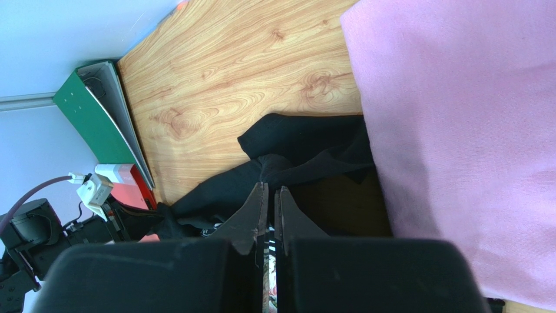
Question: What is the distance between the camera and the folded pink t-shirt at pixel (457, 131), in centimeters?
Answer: It's 16.3 cm away.

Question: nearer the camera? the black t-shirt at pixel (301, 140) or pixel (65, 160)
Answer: The nearer one is the black t-shirt at pixel (301, 140).

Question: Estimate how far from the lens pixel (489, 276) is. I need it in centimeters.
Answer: Close to 17.0 cm.

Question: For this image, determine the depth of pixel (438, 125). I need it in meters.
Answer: 0.169 m, roughly.

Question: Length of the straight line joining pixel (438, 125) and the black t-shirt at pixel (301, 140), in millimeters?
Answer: Roughly 144 mm.

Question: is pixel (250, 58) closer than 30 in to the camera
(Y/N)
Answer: Y

